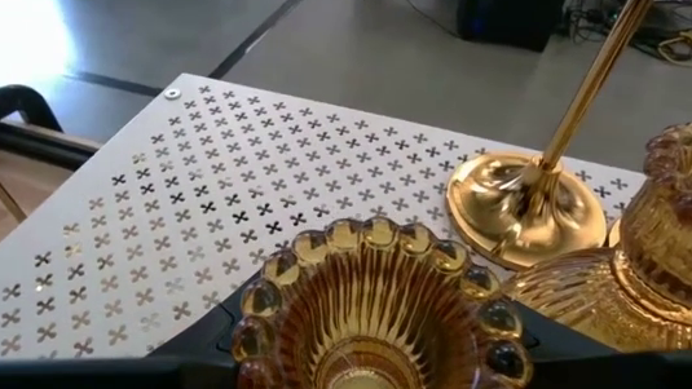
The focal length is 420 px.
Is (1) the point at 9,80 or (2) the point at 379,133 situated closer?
(2) the point at 379,133

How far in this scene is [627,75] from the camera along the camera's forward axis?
2206 mm

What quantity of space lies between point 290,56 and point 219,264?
214.9 cm

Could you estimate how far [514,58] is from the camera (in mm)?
2258

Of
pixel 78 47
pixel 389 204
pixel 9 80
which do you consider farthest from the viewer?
pixel 78 47

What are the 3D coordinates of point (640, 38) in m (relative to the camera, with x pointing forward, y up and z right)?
(2.449, 0.873, 1.642)

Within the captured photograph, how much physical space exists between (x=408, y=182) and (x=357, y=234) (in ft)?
0.41

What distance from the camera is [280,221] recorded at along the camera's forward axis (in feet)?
0.59

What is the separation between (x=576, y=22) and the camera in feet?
8.20

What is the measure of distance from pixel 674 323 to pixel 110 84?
2262mm

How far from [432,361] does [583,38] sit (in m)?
2.85

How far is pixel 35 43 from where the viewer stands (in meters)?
2.16

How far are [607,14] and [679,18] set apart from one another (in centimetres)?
37.9

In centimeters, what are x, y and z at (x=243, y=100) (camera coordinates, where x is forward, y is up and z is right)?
(23.8, 5.4, -5.9)

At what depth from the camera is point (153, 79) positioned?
1971 mm

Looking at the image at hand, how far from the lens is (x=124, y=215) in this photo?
17.8 cm

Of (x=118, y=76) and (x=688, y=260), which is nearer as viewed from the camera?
(x=688, y=260)

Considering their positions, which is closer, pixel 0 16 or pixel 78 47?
pixel 78 47

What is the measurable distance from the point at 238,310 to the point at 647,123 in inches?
91.52

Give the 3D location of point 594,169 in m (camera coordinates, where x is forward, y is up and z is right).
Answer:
(0.214, 0.012, 0.122)

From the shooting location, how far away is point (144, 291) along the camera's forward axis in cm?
15.4

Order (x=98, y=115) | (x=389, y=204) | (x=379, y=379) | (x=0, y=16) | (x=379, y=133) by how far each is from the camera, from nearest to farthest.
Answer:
(x=379, y=379)
(x=389, y=204)
(x=379, y=133)
(x=98, y=115)
(x=0, y=16)

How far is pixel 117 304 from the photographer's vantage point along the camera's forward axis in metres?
0.15
